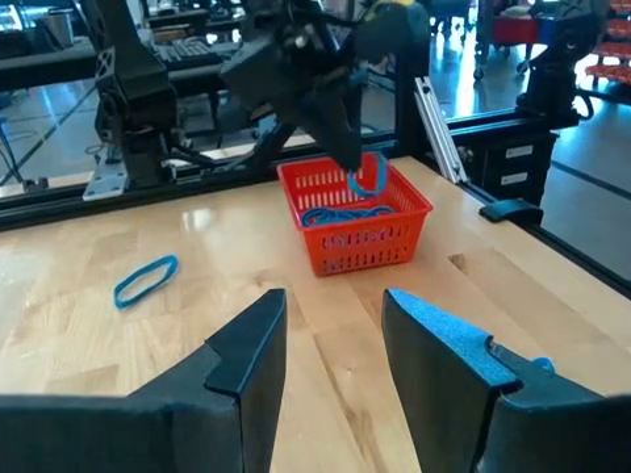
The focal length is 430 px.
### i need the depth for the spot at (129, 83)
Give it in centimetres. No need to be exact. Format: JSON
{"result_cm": 47}

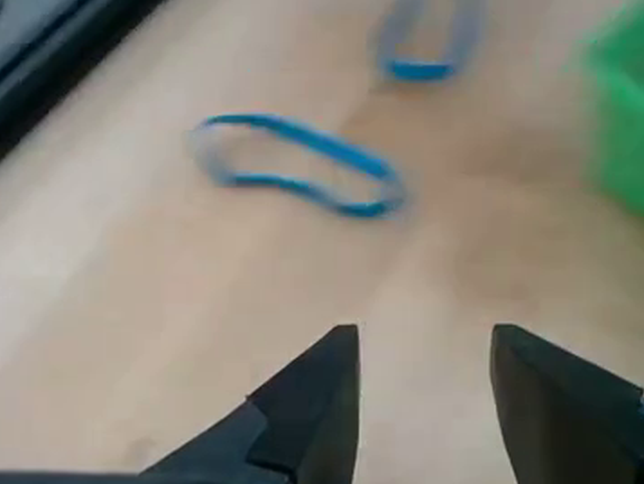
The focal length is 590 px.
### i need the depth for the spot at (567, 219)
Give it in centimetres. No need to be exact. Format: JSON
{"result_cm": 19}

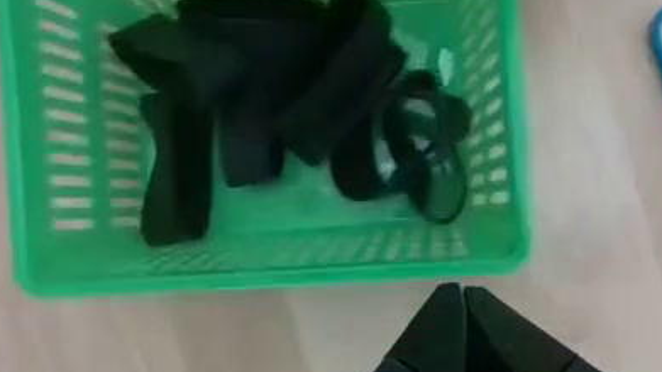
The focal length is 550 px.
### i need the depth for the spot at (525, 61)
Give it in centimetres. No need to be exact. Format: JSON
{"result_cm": 20}

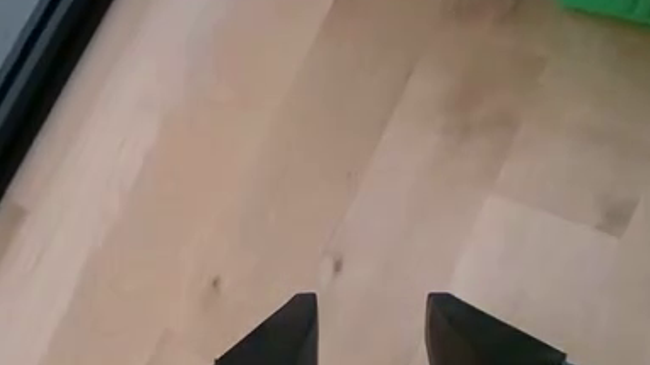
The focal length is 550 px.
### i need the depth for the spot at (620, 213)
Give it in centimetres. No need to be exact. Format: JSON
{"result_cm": 19}

